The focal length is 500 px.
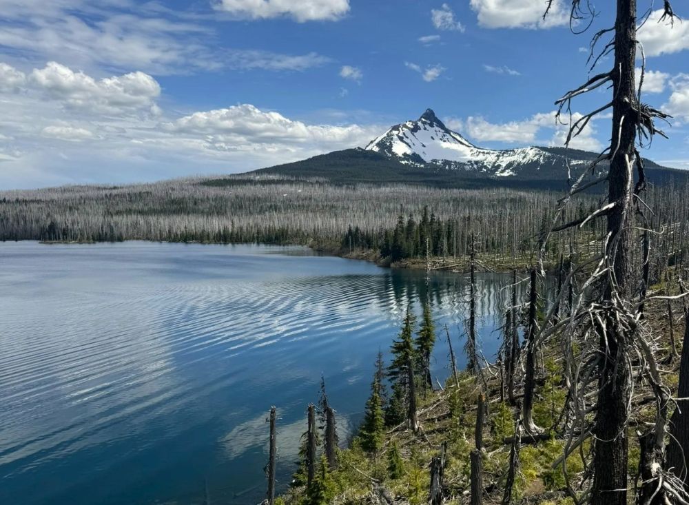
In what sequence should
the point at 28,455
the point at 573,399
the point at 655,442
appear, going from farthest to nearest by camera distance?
the point at 28,455, the point at 655,442, the point at 573,399

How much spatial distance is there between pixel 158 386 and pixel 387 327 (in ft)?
87.2

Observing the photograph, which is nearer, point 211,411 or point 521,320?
point 521,320

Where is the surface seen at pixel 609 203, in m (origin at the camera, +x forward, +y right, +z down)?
(6.64, 3.50, -0.65)

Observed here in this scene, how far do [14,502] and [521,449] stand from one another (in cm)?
2298

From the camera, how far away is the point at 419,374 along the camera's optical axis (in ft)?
123

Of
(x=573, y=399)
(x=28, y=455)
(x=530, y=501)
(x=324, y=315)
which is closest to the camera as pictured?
(x=573, y=399)

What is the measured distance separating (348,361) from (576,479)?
29985 mm

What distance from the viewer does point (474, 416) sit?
2858 cm

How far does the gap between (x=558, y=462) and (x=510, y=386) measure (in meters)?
22.8

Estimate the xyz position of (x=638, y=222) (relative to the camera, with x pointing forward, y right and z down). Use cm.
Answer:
(782, 457, -46)

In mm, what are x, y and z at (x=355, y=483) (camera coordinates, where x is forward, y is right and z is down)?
(22594, 511, 10409)

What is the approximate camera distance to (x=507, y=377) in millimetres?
31328

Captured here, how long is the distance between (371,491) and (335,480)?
1980mm

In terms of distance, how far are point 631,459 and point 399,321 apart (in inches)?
1745

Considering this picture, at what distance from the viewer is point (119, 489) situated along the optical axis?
81.2ft

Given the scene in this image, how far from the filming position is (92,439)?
29047 mm

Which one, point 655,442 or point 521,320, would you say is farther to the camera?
point 521,320

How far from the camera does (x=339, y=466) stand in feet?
80.7

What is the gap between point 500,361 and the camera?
30484mm

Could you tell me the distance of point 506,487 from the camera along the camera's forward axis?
13672 millimetres

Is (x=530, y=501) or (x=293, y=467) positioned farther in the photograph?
(x=293, y=467)

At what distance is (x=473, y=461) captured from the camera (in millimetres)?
11781
